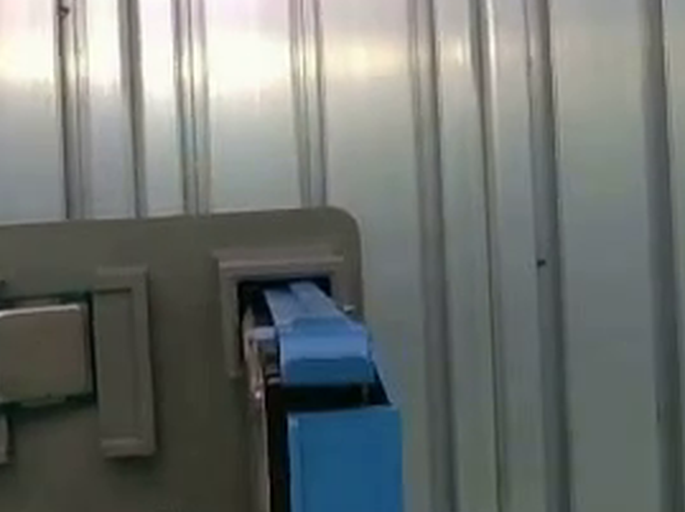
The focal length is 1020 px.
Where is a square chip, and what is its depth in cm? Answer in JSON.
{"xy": [36, 352], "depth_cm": 32.3}
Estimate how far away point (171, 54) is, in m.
0.345
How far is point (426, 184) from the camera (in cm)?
34.9
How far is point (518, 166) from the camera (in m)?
0.348
